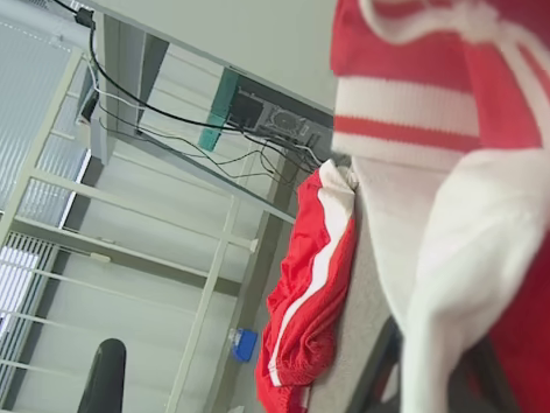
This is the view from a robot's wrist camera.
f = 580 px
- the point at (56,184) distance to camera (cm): 299
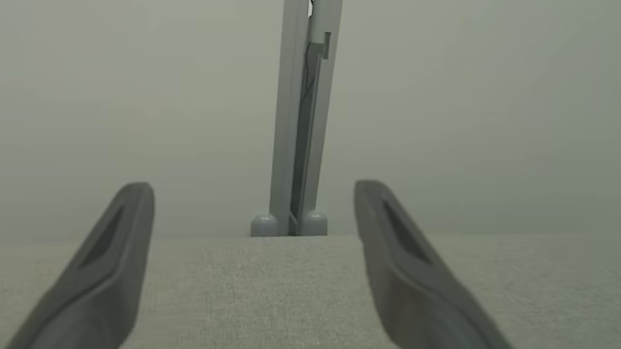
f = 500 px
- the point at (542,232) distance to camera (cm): 84
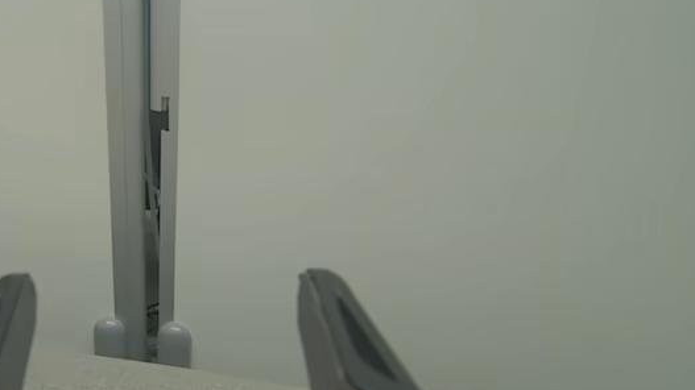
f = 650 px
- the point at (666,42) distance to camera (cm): 62
